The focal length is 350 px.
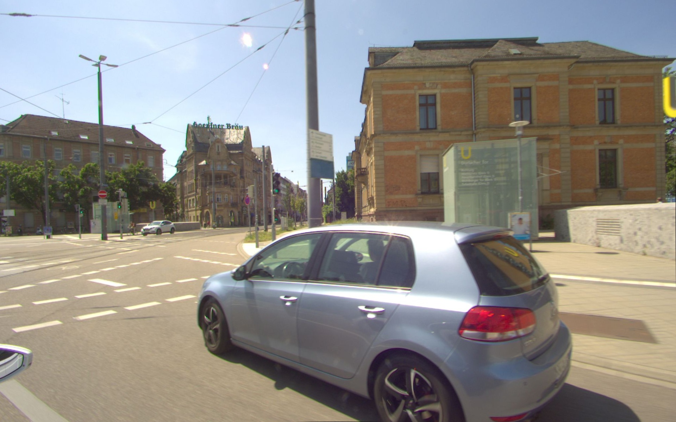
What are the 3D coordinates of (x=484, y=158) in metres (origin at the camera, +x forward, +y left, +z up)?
(14.89, -6.30, 2.43)

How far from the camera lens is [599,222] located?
11.8 meters

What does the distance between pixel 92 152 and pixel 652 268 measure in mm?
76450

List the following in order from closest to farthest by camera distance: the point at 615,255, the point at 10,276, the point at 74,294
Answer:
the point at 74,294
the point at 10,276
the point at 615,255

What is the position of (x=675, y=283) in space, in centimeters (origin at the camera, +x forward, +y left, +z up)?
(649, -632, -120)

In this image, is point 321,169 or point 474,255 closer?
point 474,255

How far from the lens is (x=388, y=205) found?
23.9m

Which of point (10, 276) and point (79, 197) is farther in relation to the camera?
point (79, 197)

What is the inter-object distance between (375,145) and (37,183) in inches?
2068

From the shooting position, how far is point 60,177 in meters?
52.2

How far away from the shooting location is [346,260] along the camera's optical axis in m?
2.86

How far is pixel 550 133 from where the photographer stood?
23.0 m

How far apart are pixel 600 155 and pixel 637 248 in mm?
18740

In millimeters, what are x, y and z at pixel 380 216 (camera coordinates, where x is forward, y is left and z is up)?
(23756, -2861, 81)

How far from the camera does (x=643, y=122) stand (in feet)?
77.8

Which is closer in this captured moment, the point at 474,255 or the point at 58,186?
the point at 474,255

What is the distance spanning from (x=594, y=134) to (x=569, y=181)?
4015mm

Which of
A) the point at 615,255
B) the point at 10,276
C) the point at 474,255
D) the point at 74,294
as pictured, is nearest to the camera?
the point at 474,255

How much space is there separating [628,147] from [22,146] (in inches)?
3085

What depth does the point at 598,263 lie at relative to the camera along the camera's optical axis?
8861mm

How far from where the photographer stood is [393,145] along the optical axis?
23.8m

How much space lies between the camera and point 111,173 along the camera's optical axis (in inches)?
2435

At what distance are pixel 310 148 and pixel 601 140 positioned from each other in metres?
24.0
